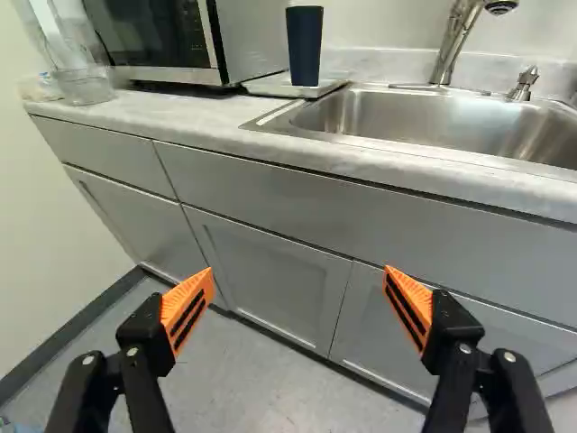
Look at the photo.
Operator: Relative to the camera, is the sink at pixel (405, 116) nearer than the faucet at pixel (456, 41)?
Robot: No
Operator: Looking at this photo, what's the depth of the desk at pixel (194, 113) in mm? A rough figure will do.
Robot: 459 millimeters
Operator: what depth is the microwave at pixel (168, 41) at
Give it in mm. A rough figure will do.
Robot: 521 millimeters
